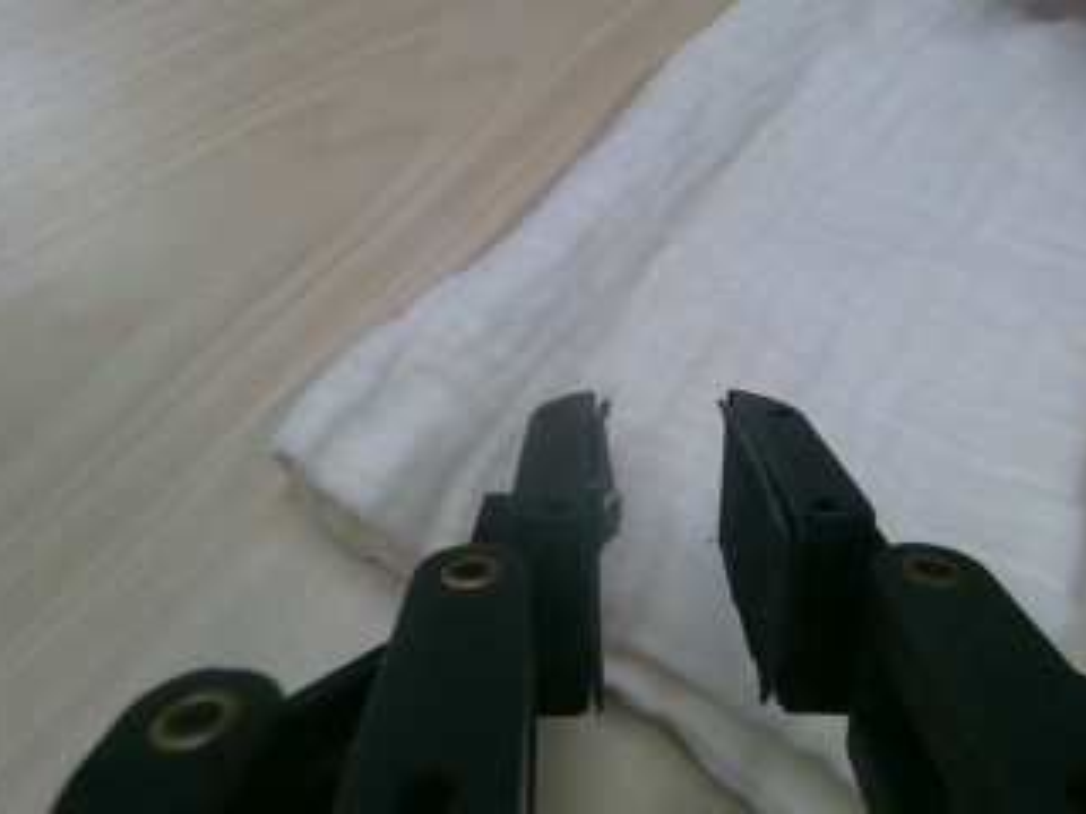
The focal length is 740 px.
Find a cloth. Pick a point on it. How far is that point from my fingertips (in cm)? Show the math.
Where the fingertips would meet: at (653, 456), depth ~ 11.4 cm
Cloth: at (819, 269), depth ~ 18.2 cm
Ahead = object depth - fingertip depth = 18.2 - 11.4 = 6.8 cm
Right of the fingertips ~ 4.7 cm
Down from the fingertips ~ -4.2 cm
Straight-line distance = sqrt(ahead**2 + right**2 + down**2) = sqrt(6.8**2 + 4.7**2 + (-4.2)**2) = 9.3 cm
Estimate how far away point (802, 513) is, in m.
0.074
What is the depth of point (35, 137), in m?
0.160
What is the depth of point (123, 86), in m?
0.172
